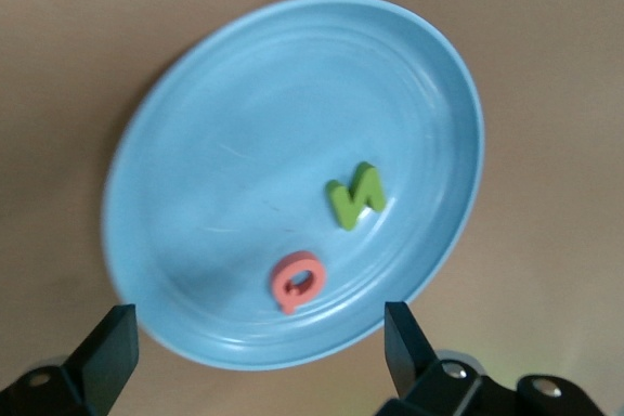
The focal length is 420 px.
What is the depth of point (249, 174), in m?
0.205
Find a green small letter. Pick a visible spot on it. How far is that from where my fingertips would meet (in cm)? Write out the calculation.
Where the fingertips would meet: at (260, 310), depth ≈ 16.4 cm
Green small letter: at (366, 187), depth ≈ 22.6 cm
Ahead = object depth - fingertip depth = 22.6 - 16.4 = 6.2 cm
Right of the fingertips ≈ 5.3 cm
Down from the fingertips ≈ -4.3 cm
Total distance = sqrt(ahead^2 + right^2 + down^2) = sqrt(6.2^2 + 5.3^2 + (-4.3)^2) = 9.2 cm
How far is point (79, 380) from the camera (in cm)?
11.1
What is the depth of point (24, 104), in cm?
16.0
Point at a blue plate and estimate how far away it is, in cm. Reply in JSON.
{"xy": [315, 86], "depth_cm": 20.1}
